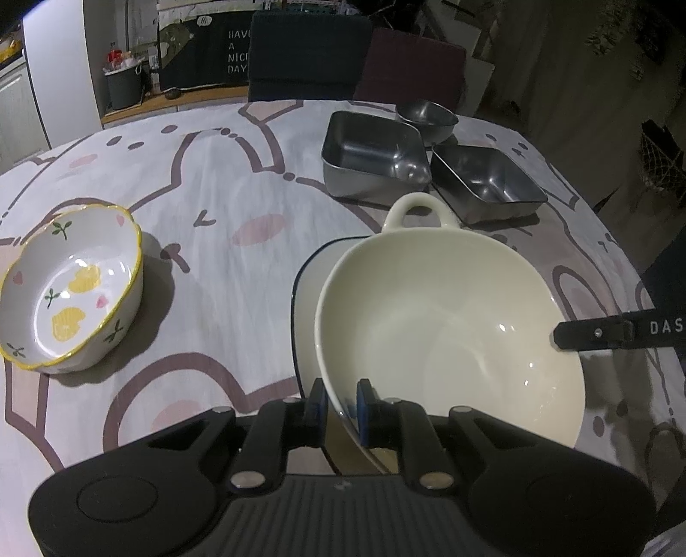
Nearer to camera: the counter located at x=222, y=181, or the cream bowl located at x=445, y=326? cream bowl
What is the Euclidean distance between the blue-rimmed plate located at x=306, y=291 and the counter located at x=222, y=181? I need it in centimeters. 19.6
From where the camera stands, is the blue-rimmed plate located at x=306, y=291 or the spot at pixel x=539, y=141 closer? blue-rimmed plate located at x=306, y=291
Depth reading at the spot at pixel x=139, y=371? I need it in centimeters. 18.8
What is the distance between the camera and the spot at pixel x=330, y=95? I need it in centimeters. 94.5
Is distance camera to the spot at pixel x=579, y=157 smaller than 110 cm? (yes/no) no
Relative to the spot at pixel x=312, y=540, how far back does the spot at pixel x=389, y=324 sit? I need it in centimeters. 16.5
